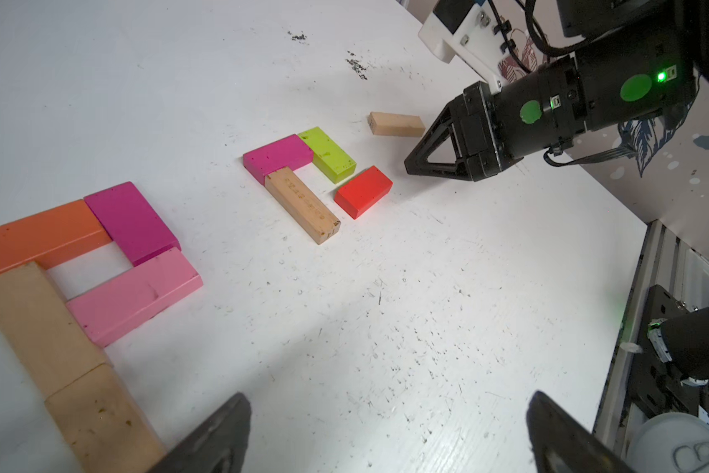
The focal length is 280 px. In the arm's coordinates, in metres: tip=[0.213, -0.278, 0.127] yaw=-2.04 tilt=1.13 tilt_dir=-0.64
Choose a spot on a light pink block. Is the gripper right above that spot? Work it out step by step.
Light pink block: pixel (135, 295)
Where the gripper would land: (325, 434)
Offset right in the picture ≈ -0.128 m
Offset up in the picture ≈ 0.064 m
Picture right, in the arm's axes = (cos(yaw), sin(yaw)) = (cos(-2.04), sin(-2.04)) = (-0.452, -0.892)
Picture up, in the arm's axes = (-sin(yaw), cos(yaw)) = (0.892, -0.452)
Move = offset right × picture right + offset up × picture up = -0.128 × (-0.452, -0.892) + 0.064 × (0.892, -0.452) = (0.115, 0.085) m
Goal = tip + move = (0.213, -0.278) + (0.115, 0.085) = (0.328, -0.193) m
Length of the move = √(0.115² + 0.085²) = 0.143 m
Lined up (within 0.02 m)? 0.143 ≥ 0.02, so no
